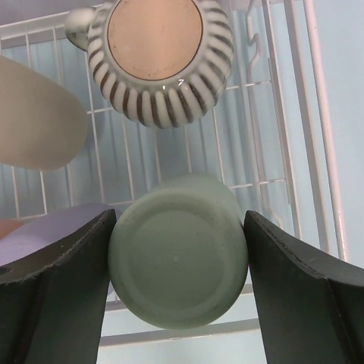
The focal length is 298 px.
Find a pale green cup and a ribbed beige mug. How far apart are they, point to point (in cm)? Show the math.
Pale green cup: pixel (178, 262), depth: about 11.5 cm
Ribbed beige mug: pixel (156, 57), depth: about 17.7 cm
Difference in the image plane: about 10.7 cm
Depth difference = 17.7 - 11.5 = 6.2 cm
Straight-line distance = sqrt(difference in the image plane^2 + depth difference^2) = sqrt(10.7^2 + 6.2^2) = 12.4 cm
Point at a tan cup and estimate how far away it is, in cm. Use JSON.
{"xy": [6, 113], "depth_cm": 16.8}
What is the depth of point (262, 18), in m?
0.283
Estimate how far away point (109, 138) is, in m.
0.298
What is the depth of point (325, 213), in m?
0.184
